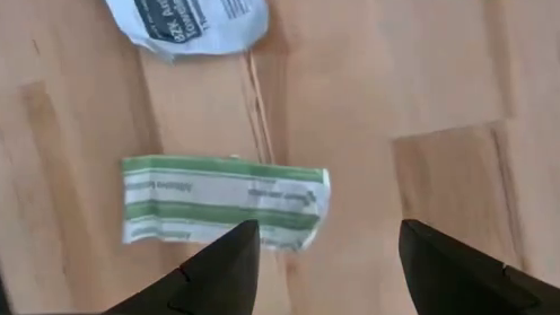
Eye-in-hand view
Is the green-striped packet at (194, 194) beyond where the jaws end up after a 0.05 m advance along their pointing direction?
nope
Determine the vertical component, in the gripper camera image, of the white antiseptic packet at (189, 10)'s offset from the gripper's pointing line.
up: 0.064 m
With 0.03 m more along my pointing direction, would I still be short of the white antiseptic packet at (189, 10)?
yep
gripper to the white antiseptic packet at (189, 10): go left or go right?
left
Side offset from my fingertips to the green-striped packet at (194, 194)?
left: 0.052 m
